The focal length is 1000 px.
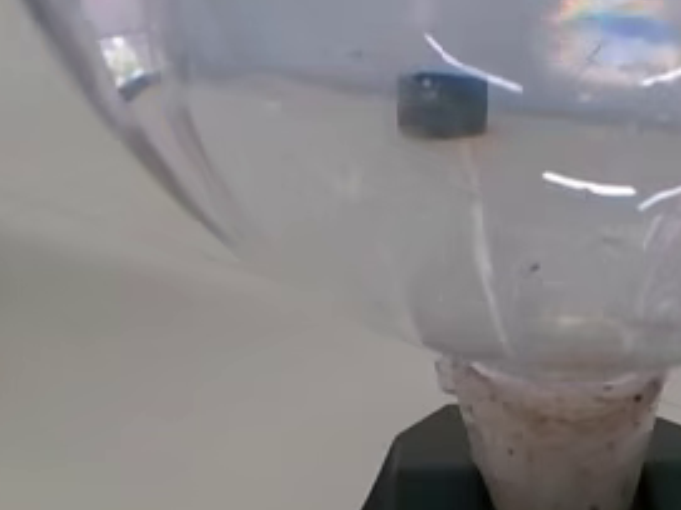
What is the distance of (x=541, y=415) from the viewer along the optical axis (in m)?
0.066

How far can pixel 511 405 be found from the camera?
0.066 meters

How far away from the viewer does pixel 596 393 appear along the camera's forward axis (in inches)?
2.56

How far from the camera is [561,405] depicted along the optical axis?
65mm

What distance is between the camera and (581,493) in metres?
0.067

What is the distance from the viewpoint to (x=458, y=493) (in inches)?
2.81

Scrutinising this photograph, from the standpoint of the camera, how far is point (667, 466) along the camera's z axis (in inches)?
2.90

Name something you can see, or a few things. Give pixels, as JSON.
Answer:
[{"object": "glass", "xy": [569, 116]}]

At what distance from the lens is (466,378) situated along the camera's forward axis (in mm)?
67
